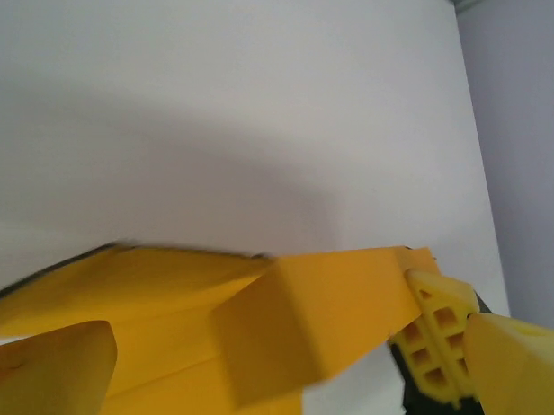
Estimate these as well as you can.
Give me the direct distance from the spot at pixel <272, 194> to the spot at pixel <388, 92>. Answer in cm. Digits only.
26.8
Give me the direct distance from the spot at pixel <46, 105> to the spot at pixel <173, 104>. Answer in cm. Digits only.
8.3
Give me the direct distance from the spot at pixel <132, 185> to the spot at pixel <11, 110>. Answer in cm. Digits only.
7.7
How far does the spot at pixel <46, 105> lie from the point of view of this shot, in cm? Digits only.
20.8
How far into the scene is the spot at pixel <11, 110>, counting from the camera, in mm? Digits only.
196
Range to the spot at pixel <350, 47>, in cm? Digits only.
43.1
